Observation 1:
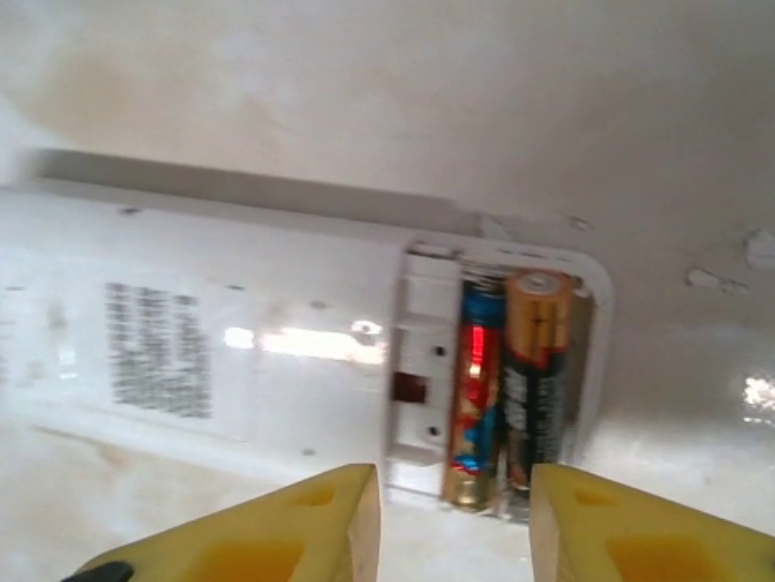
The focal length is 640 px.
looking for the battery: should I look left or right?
Right.
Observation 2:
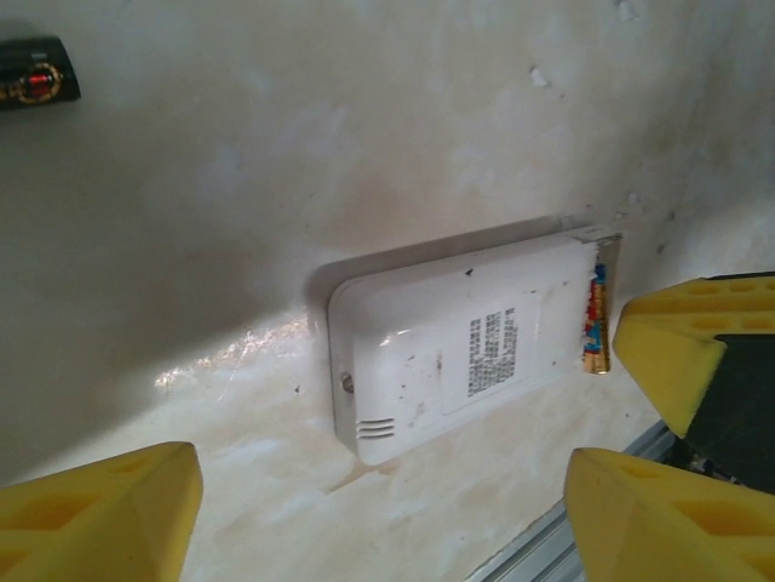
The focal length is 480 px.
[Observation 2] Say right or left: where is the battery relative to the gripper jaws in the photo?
Left.
